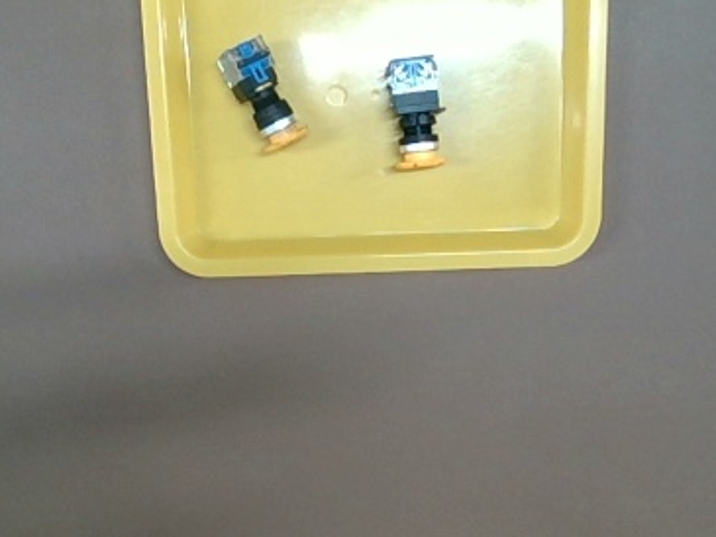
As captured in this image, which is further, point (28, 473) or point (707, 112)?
point (28, 473)

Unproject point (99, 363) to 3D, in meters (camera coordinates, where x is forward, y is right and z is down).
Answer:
(0.612, -0.211, 0.077)

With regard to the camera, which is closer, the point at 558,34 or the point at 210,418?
the point at 558,34

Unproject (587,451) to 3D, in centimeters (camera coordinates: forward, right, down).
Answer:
(62.9, 19.0, 15.2)

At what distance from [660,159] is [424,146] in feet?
0.611

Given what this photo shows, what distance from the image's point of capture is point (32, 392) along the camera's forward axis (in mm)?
616

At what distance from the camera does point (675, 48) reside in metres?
0.570

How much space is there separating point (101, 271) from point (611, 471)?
0.449 meters

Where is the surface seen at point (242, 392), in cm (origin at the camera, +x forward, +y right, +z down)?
(61.7, -9.5, 10.2)

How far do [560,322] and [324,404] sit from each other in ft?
0.659

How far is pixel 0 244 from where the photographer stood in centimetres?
59.3

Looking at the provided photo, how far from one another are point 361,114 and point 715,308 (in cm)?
32.0

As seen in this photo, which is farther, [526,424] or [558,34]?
[526,424]

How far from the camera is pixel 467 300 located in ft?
1.984

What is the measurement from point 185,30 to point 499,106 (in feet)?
0.794

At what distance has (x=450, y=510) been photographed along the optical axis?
638 mm

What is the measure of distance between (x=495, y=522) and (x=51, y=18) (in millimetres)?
535

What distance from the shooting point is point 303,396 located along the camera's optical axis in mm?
618

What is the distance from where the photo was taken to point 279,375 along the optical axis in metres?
0.615

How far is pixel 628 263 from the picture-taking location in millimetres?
600

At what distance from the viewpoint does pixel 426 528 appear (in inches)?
25.21
